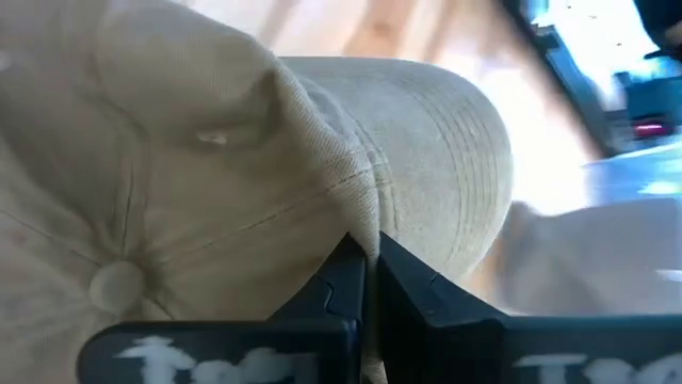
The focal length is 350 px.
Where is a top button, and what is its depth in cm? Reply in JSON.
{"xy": [115, 283], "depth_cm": 13.6}
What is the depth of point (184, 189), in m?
0.14
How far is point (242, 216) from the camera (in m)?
0.13
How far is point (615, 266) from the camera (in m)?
0.27
